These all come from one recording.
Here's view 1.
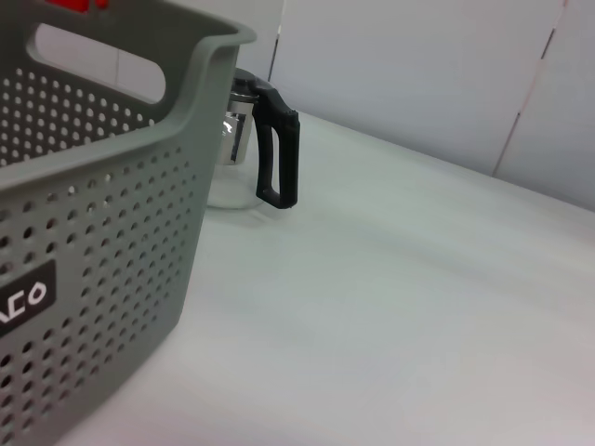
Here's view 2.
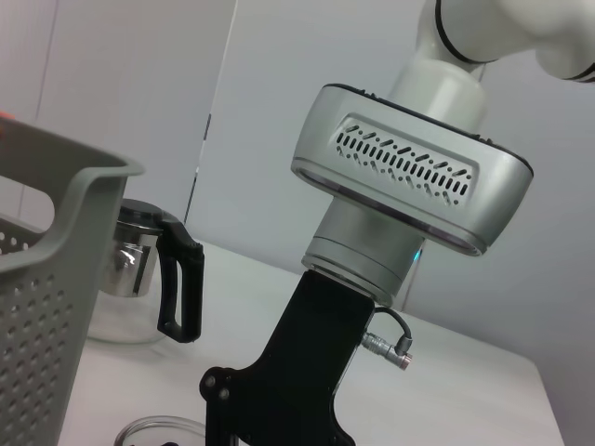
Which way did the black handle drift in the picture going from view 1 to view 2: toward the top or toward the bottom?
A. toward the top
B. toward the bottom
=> B. toward the bottom
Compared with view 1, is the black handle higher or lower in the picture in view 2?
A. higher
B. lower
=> B. lower
